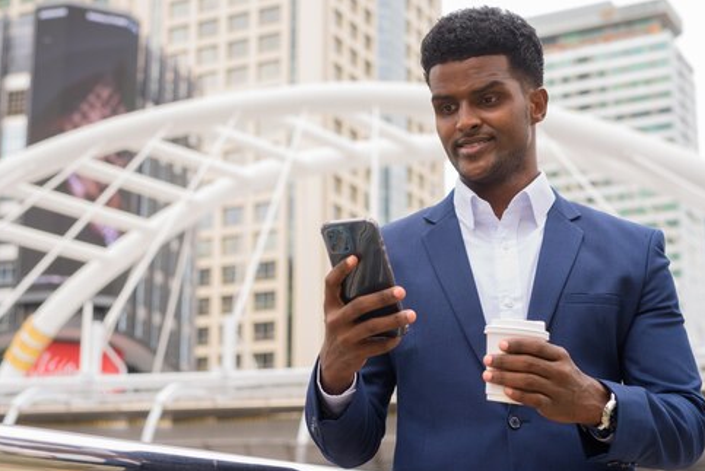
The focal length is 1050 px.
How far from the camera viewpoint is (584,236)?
199cm

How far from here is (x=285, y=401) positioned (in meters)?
17.2

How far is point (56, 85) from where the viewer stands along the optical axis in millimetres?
59790

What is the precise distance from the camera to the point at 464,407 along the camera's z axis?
185 cm

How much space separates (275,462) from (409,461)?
0.24 m

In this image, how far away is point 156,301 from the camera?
68658mm

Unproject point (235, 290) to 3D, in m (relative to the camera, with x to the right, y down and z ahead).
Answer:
(-8.65, 4.11, 77.33)

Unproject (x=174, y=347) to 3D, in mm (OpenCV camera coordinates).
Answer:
(-11811, 7454, 69133)

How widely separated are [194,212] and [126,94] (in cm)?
4001

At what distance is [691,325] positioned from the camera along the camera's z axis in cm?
3015

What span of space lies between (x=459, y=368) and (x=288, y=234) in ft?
241

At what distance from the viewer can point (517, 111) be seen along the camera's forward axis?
79.0 inches

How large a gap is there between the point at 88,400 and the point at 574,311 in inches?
702

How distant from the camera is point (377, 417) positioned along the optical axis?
6.54 feet

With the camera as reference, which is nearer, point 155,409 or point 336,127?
point 155,409

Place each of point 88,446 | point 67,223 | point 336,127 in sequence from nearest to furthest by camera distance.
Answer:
point 88,446
point 67,223
point 336,127

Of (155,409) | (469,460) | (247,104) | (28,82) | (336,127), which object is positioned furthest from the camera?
(336,127)

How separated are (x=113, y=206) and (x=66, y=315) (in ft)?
120

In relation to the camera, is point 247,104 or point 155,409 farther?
point 247,104

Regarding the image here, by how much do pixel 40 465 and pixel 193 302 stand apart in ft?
237

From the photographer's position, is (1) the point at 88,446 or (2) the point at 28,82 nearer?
(1) the point at 88,446

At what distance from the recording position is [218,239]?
259ft

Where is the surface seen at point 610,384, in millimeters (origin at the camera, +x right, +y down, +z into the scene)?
(416, 240, 1697)
